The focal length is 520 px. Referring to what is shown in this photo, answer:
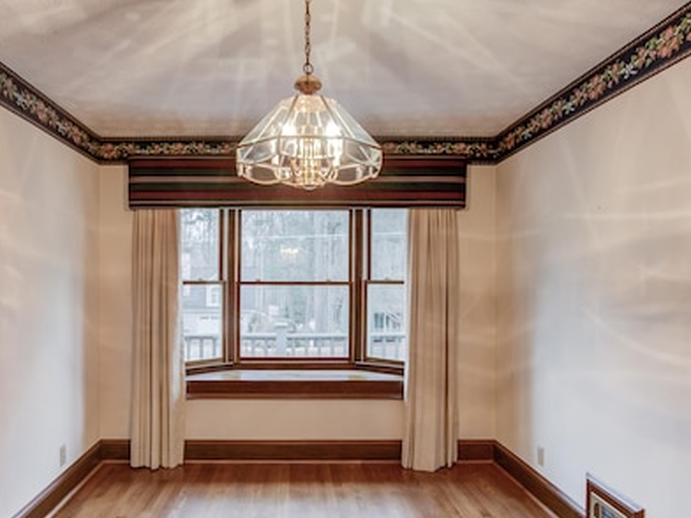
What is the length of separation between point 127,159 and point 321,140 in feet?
8.75

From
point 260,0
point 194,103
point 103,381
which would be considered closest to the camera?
point 260,0

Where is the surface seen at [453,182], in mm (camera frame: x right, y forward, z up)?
(801, 4130, 574)

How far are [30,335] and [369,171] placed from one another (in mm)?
2135

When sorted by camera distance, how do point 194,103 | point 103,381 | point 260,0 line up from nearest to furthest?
1. point 260,0
2. point 194,103
3. point 103,381

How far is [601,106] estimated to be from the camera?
2.89 meters

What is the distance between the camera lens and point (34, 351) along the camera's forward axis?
2.80m

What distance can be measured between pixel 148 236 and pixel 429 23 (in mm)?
2533

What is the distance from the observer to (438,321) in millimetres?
4009

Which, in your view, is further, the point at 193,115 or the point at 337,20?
the point at 193,115

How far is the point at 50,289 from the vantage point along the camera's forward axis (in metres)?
3.03

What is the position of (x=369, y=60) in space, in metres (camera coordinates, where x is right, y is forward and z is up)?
(0.10, 2.66, 0.97)

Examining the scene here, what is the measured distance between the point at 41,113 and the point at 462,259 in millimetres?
3095

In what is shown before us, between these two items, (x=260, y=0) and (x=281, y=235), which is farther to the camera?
(x=281, y=235)

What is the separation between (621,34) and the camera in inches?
99.6

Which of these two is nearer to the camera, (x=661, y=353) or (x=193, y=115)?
(x=661, y=353)

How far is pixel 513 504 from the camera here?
3385mm

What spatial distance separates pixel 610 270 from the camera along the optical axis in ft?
9.15

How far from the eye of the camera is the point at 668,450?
7.71 feet

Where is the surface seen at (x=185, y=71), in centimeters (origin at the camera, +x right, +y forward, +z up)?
(-84, 269, 98)

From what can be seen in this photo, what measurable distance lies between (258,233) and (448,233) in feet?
5.03

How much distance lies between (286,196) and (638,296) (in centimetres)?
238

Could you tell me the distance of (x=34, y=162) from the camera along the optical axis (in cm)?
287
